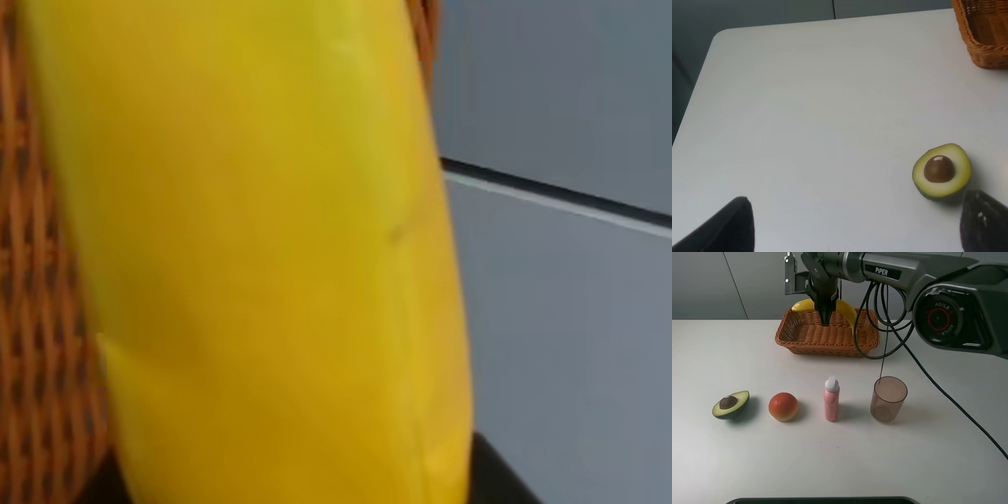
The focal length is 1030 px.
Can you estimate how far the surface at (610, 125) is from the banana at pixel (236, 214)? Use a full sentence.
A string stretched from the banana at pixel (236, 214) to the surface at (610, 125) would measure 37.5 centimeters.

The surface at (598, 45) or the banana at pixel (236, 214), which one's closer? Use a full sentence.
Checking the banana at pixel (236, 214) against the surface at (598, 45), the one with less depth is the banana at pixel (236, 214).

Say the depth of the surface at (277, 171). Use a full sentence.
From the viewpoint of this photo, the surface at (277, 171) is 7.5 centimeters away.

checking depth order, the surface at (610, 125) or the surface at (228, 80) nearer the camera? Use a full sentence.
Between the surface at (228, 80) and the surface at (610, 125), the nearer to the camera turns out to be the surface at (228, 80).

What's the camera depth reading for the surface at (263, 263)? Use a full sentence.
Measured from the camera, the surface at (263, 263) is 7.6 centimeters away.

